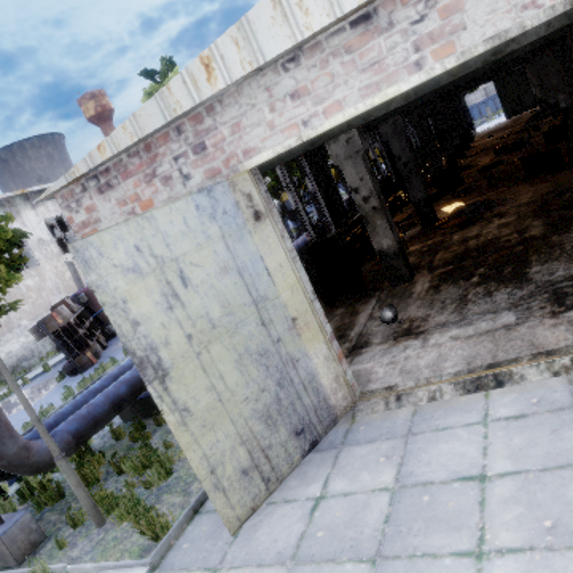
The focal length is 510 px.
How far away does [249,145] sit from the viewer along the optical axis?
7.07 m

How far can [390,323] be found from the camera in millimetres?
10488

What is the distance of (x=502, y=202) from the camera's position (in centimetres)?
1633

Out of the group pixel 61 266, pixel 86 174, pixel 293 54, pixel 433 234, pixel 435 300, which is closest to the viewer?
pixel 293 54

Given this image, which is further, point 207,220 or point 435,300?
point 435,300

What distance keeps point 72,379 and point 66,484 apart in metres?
11.7

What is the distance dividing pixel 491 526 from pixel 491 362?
3.02 metres

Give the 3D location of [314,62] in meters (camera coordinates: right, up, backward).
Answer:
(0.36, 2.76, -6.38)

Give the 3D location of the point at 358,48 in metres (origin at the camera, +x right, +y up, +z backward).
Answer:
(0.87, 2.83, -6.14)

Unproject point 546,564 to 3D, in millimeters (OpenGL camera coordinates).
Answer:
(2109, -2248, -4005)

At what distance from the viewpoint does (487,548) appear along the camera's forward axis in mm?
4398

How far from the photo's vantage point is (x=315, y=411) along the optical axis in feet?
23.7

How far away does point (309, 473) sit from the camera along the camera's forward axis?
6.78m

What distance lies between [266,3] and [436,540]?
6.13 m

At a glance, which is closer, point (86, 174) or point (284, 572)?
point (284, 572)

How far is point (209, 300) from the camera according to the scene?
250 inches

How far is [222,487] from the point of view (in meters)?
6.03

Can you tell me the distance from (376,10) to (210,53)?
210 centimetres

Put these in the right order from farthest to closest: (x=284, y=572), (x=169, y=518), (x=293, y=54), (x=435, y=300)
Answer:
(x=435, y=300)
(x=169, y=518)
(x=293, y=54)
(x=284, y=572)

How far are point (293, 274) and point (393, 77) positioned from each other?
9.49 feet

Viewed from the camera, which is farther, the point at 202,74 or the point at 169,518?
the point at 169,518

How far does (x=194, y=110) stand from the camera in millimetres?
7183

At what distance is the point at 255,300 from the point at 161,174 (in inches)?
99.7
